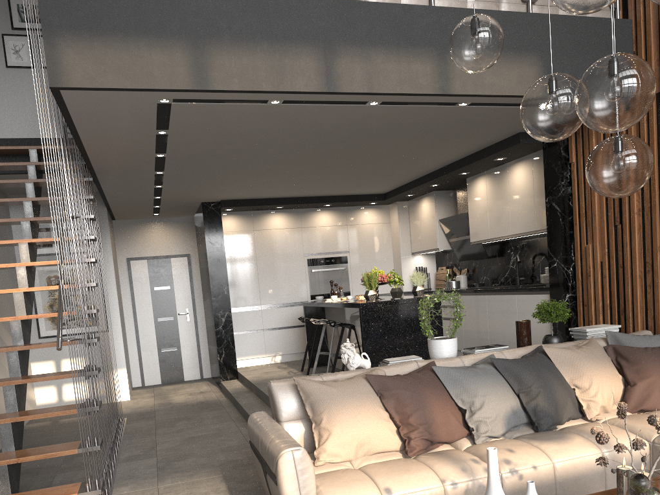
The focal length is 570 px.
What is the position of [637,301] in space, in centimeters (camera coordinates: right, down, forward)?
(258, 45, 476)

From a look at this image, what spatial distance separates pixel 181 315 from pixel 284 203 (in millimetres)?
2600

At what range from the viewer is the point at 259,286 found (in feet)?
28.0

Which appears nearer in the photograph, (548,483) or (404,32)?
(548,483)

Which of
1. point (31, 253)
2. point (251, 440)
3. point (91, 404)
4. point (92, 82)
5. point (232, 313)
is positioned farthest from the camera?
point (232, 313)

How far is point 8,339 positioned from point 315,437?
16.2 ft

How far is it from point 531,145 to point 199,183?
11.8ft

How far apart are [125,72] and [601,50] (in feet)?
11.7

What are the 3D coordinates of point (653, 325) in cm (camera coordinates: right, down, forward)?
(266, 64, 462)

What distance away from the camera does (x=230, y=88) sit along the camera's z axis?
3823 millimetres

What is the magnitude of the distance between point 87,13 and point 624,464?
3734 millimetres

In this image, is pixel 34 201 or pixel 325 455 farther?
pixel 34 201

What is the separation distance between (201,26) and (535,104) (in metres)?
2.41

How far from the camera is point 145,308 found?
29.5 ft

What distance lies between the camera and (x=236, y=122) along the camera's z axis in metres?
4.51

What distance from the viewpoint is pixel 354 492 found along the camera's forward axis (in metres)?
2.56

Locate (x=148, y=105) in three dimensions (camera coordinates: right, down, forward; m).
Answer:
(-1.20, -0.93, 3.96)

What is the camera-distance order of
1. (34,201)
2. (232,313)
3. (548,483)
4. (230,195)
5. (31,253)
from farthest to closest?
(232,313) → (230,195) → (34,201) → (31,253) → (548,483)

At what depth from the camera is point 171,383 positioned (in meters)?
8.87

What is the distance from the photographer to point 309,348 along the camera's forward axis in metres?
7.42

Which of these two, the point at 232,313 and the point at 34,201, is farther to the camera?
the point at 232,313

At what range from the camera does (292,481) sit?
2.50m

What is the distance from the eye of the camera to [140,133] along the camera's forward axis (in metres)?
4.59
